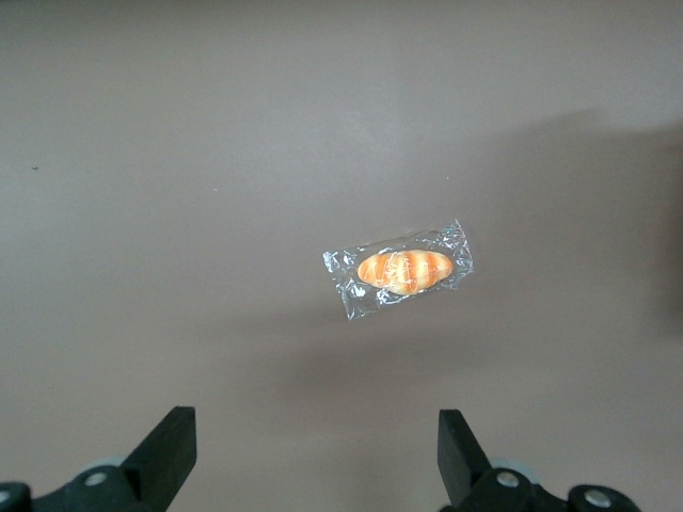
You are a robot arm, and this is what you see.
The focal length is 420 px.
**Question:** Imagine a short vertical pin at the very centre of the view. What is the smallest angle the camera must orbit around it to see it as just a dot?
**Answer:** 4 deg

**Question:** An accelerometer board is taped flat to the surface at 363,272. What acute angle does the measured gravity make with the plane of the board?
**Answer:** 82 deg

